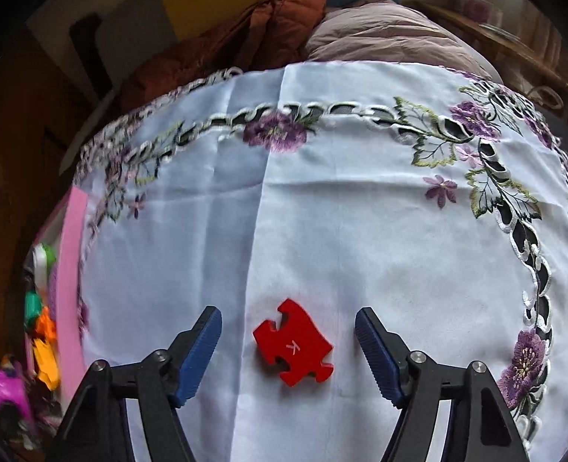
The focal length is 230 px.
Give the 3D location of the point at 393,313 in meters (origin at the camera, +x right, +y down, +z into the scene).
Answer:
(0.063, 0.046, 0.115)

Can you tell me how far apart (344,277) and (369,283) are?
0.051 ft

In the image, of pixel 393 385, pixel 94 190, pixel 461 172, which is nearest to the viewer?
pixel 393 385

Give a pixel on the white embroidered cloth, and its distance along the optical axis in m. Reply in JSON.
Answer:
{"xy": [326, 218], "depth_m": 0.147}

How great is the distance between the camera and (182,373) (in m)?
0.062

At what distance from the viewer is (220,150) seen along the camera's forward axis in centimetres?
19.6

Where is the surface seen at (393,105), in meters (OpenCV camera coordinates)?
(0.105, -0.123, 0.180)

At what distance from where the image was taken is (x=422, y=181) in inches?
5.62

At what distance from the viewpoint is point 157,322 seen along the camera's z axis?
14.0cm

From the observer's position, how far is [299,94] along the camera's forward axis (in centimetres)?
20.9

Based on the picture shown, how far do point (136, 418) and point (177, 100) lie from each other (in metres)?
0.379

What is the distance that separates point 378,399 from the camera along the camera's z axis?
0.309 ft

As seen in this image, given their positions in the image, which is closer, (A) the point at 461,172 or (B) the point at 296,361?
(B) the point at 296,361

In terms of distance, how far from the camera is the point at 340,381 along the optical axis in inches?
4.11

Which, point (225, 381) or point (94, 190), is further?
point (94, 190)

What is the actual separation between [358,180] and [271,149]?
76 mm

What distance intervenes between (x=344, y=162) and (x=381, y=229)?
5.9 centimetres

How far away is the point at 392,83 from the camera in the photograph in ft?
0.642
